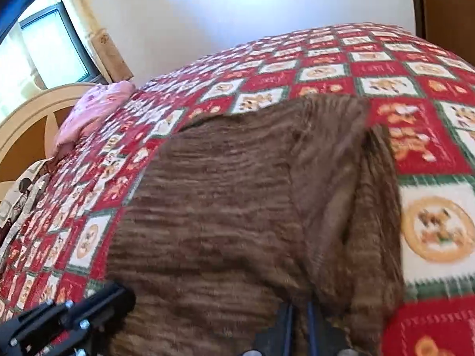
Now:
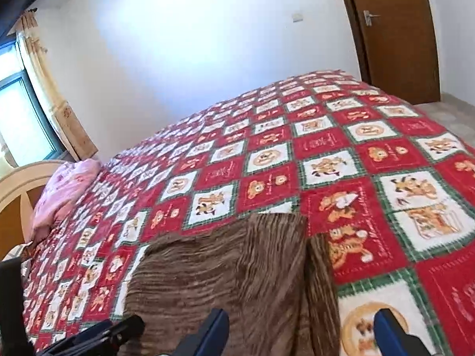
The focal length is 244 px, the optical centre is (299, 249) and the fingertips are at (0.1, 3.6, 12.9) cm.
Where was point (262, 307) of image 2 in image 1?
[316, 172]
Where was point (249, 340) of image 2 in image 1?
[297, 205]
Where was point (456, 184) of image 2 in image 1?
out of view
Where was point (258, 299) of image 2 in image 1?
[311, 165]
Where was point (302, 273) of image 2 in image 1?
[363, 142]
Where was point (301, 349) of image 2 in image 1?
[360, 220]
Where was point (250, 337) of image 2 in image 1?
[298, 202]
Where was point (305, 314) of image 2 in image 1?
[366, 183]
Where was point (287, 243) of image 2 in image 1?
[348, 112]
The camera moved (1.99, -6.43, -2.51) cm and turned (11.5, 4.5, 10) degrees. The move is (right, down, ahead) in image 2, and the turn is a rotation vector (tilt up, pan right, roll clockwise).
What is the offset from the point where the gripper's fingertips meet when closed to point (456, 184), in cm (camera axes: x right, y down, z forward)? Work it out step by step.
Match in image 1: out of view, so can't triangulate
Depth by eye: about 23.9 cm
Right of the camera: about 18.8 cm
Down from the camera: about -7.8 cm
Offset = (right, down, depth) - fingertips = (18.8, -7.8, 23.9) - (0.1, 3.6, 12.9) = (18.7, -11.4, 11.0) cm
Between the fingers? no
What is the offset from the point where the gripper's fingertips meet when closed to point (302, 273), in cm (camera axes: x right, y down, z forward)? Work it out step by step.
Match in image 1: (363, 142)
Lens distortion: too large to triangulate
Depth by eye: about 19.2 cm
Right of the camera = (x - centre x) * depth / focal length = (302 - 299) * 19.2 / 244 = 0.2 cm
Down from the camera = (y - centre y) * depth / focal length = (273 - 249) * 19.2 / 244 = 1.9 cm
Offset = (right, down, depth) - fingertips = (0.2, 1.9, 19.2) - (0.1, 3.6, 12.9) = (0.1, -1.7, 6.3) cm
Between the fingers? no
